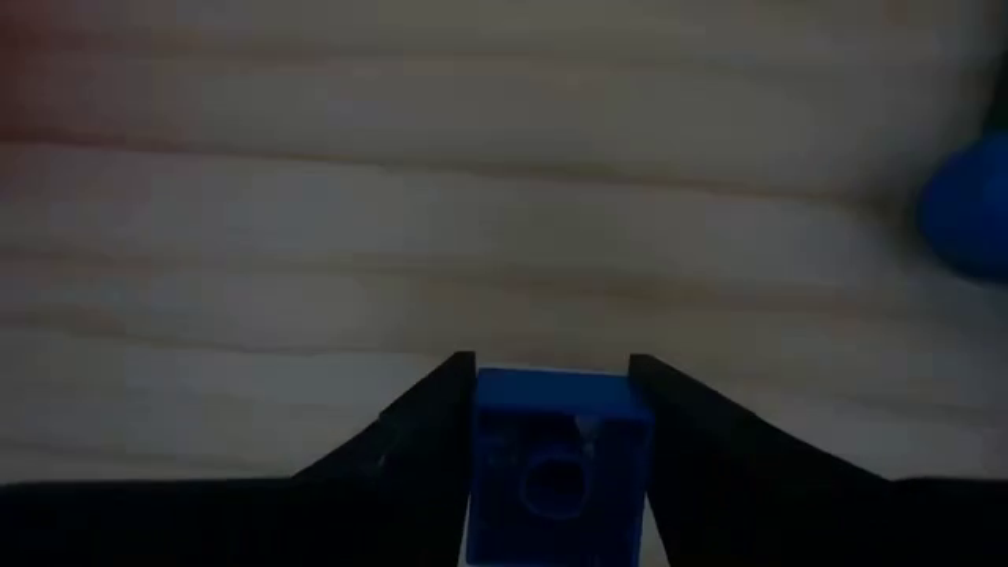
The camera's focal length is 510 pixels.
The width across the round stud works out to 1.1 cm.
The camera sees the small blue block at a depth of 8.0 cm.
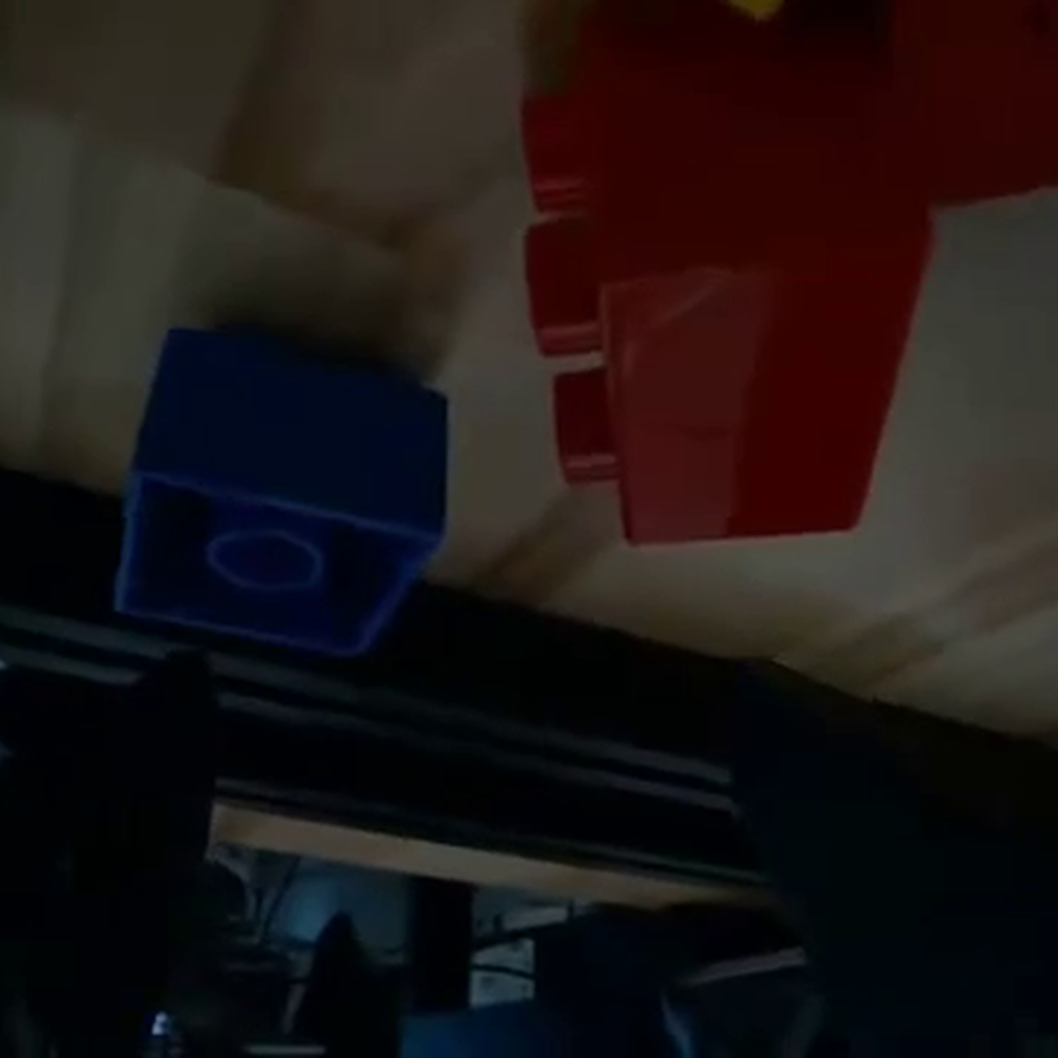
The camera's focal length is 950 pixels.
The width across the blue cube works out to 3.1 cm.
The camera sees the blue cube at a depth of 9.5 cm.
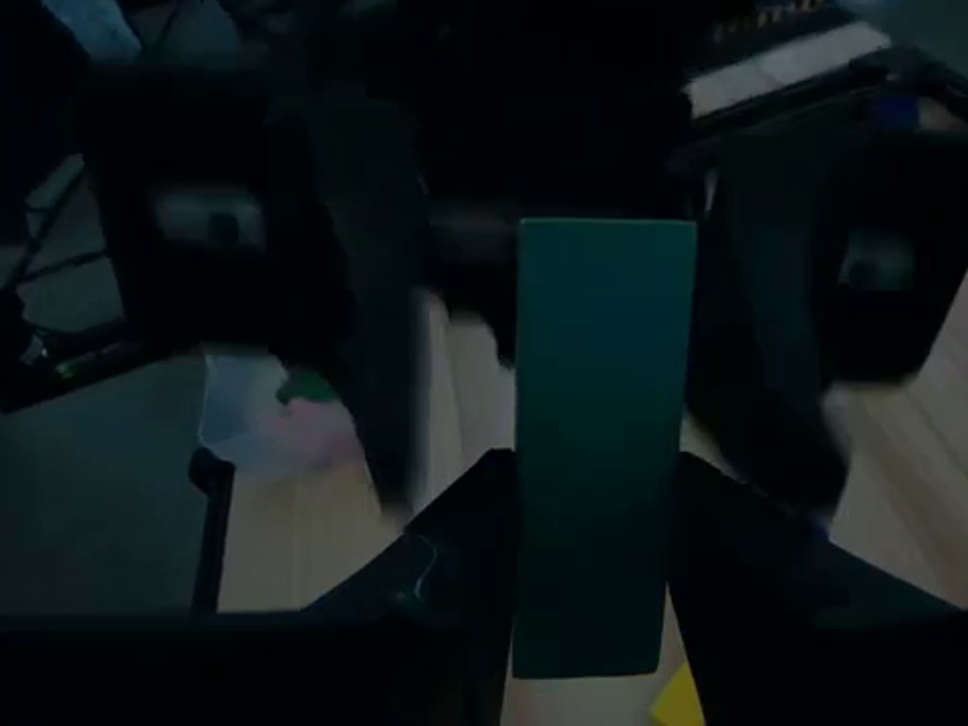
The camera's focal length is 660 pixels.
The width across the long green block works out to 2.3 cm.
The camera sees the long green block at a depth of 9.5 cm.
